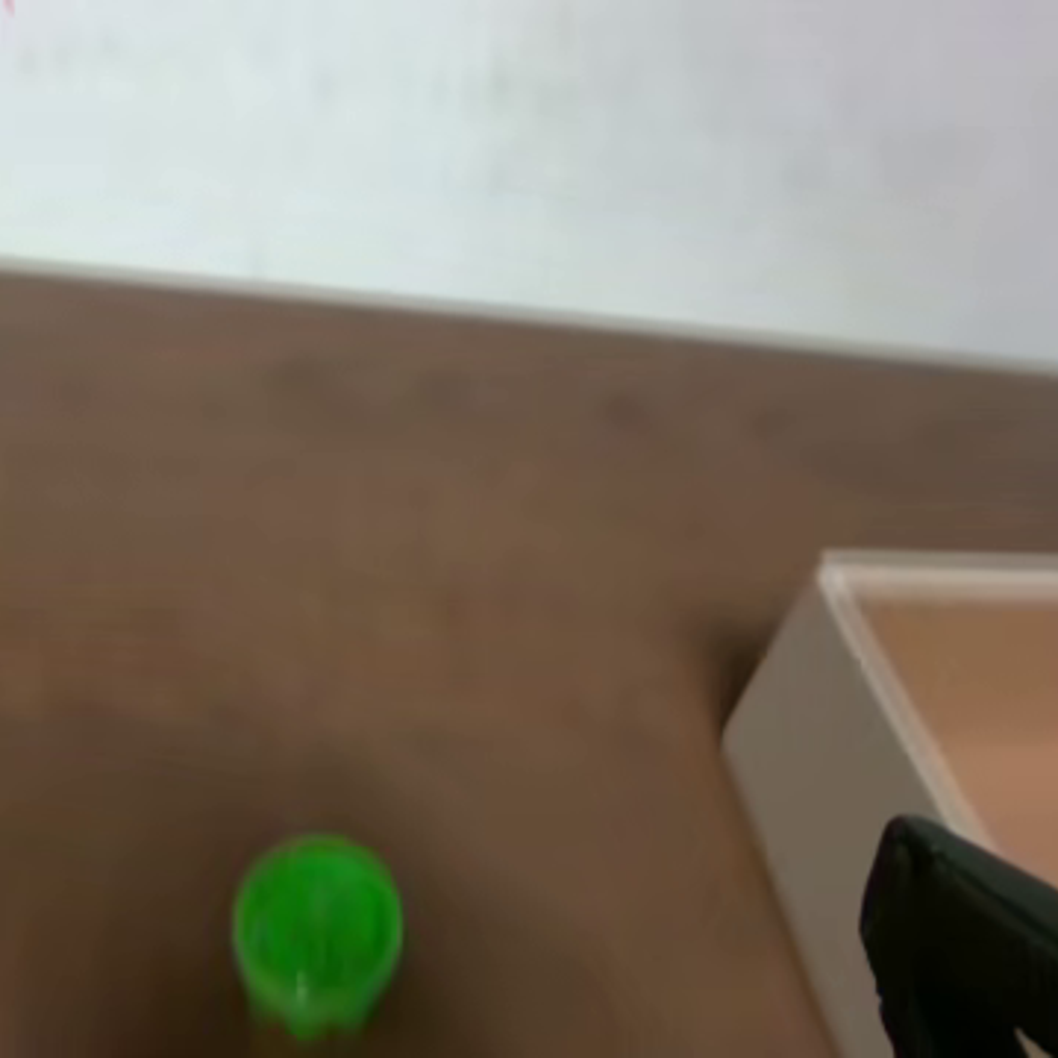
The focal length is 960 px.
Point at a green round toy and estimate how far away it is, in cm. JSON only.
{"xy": [315, 906], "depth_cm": 29.4}
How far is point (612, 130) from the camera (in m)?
0.56
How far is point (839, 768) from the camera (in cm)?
30.4
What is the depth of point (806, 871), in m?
0.32
